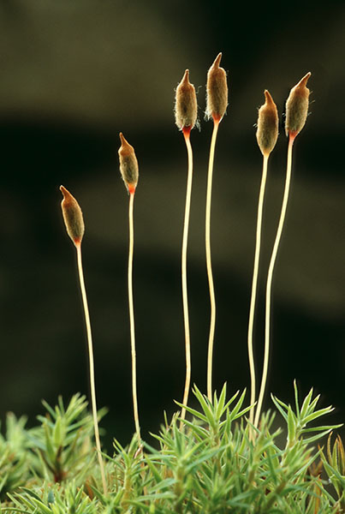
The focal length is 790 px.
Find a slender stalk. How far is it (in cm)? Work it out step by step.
Pixel: (183, 271)
Edges: (183, 417), (188, 127)
Size in pixels = sqrt((188 - 183)^2 + (417 - 127)^2) = 290 px
Physical size: about 3.6 cm
Depth = focal length * physical size / size in pixels = 790 * 3.6 / 290 = 9.8 cm
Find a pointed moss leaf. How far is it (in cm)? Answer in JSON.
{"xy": [205, 407], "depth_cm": 9.4}
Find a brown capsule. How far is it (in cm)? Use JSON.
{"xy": [217, 91], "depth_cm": 9.2}
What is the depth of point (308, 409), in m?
0.095
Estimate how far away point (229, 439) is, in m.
0.094
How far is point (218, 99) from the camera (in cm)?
9.3
